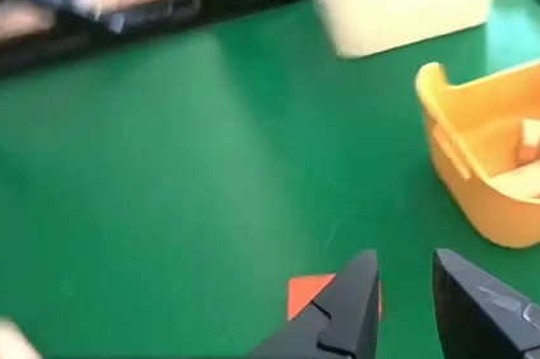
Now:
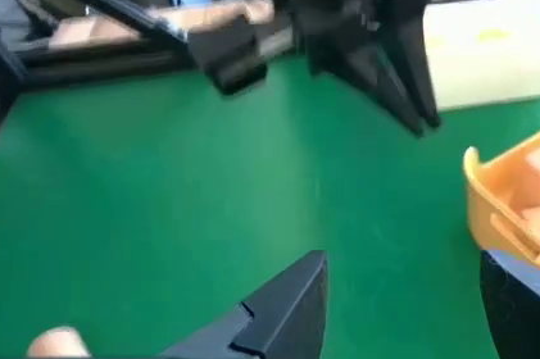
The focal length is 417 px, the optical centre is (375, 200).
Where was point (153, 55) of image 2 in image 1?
[67, 41]
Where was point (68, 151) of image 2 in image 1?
out of view
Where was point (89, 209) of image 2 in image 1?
[20, 204]
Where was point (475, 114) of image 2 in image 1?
[416, 51]
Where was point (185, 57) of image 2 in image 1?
[103, 35]
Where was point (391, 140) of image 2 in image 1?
[334, 88]
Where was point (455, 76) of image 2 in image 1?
[389, 11]
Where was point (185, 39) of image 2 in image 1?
[98, 17]
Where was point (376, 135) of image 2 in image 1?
[318, 85]
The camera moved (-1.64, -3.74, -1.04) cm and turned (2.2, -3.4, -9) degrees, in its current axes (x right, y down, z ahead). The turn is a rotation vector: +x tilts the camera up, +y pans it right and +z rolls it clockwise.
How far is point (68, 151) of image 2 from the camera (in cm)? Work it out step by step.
Same point in image 1: out of view, so can't triangulate
Depth by eye ≈ 43.7 cm
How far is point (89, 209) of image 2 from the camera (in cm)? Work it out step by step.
Same point in image 1: (20, 204)
Lens distortion: small
With the camera's turn undone = (20, 204) rotated by (-2.2, 3.4, 9) degrees = (63, 168)
Parallax in y = 168 − 209 = -41 px
Pixels from centre = 168 − 200 = -32 px
Depth = (focal length × move down − pixels from centre × move ahead) / parallax = (417 × (-3.74) − (-32) × (-1.04)) / (-41) = (-1559.58 − 33.28) / (-41) = -1592.86 / (-41) = 38.9 cm
